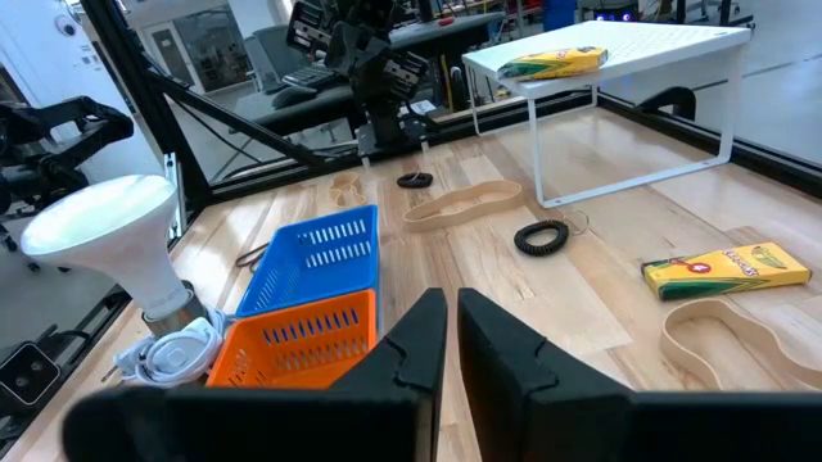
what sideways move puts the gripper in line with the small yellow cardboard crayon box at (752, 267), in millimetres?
239 to the right
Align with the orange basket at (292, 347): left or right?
left
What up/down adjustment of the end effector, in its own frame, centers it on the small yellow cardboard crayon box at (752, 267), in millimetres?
74 down
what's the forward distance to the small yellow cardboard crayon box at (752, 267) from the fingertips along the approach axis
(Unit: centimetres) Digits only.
18.1
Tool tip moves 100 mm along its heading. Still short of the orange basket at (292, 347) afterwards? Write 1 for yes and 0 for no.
1
